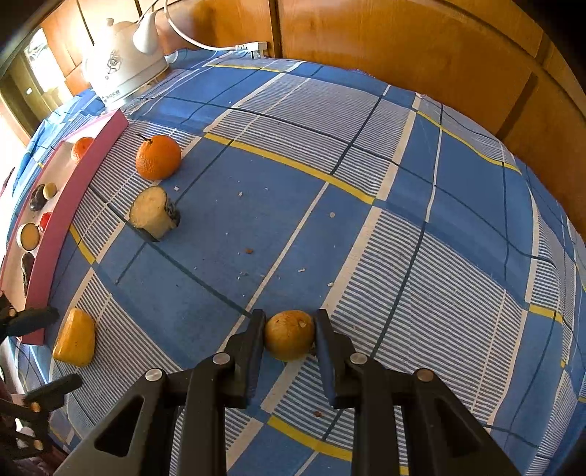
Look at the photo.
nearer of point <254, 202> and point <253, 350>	Point <253, 350>
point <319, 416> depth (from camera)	4.0 inches
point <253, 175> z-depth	6.4 inches
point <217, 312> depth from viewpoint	5.0 inches
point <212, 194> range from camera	6.2 inches
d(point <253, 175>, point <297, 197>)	1.6 inches
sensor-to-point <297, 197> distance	6.0 inches
